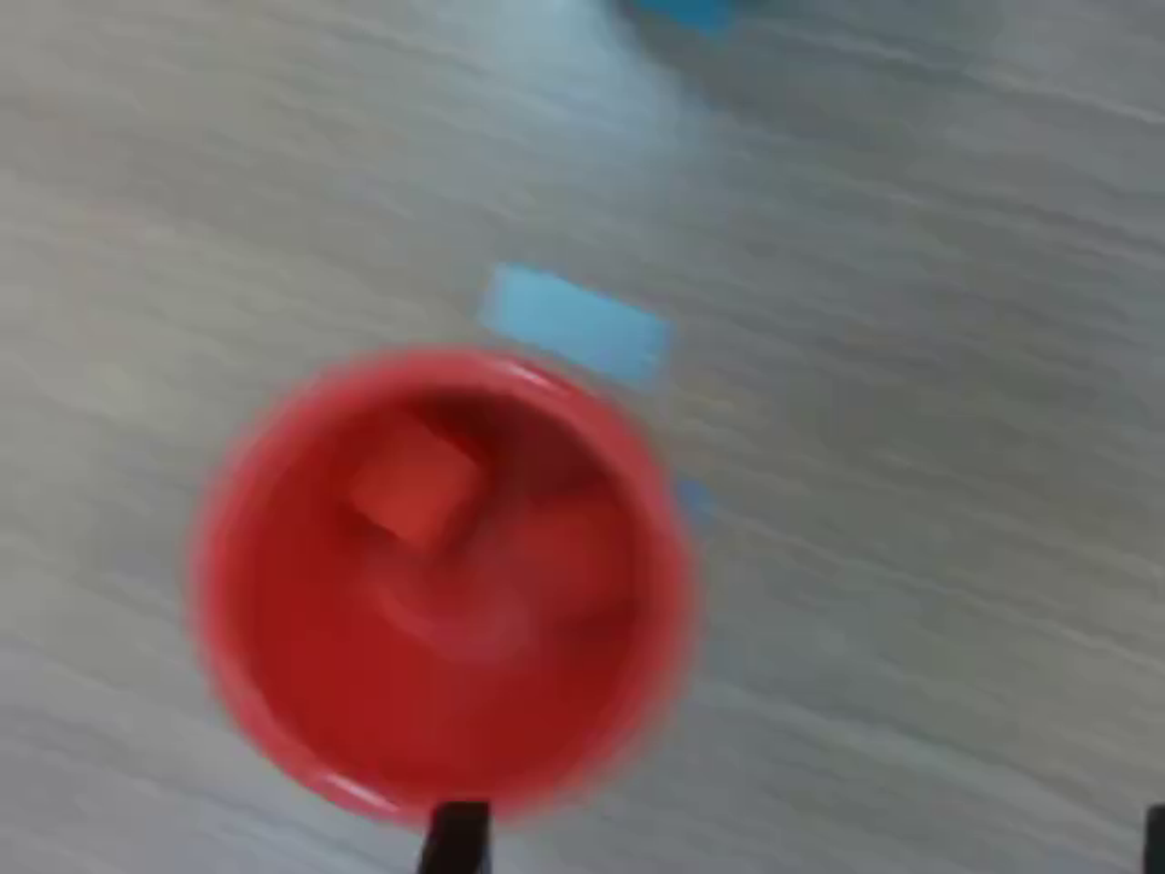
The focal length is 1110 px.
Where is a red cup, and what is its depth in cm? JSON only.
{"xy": [443, 592], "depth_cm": 27.9}
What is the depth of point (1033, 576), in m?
0.268
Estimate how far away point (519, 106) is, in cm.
26.6
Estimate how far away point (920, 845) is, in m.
0.282
